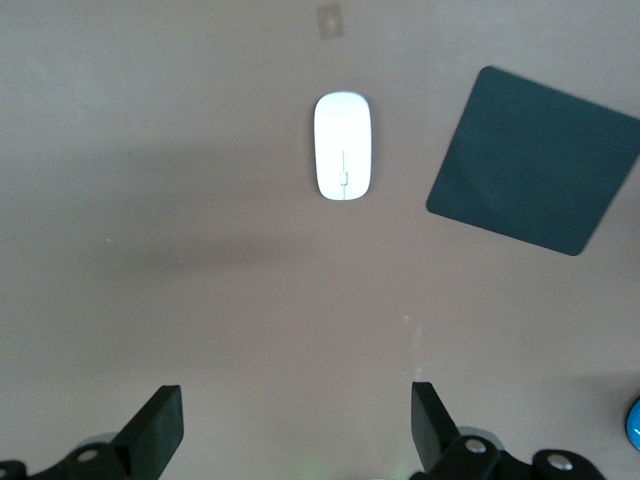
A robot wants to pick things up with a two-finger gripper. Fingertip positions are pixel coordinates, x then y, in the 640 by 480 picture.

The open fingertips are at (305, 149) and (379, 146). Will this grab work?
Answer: Yes

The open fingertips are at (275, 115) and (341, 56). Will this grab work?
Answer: No

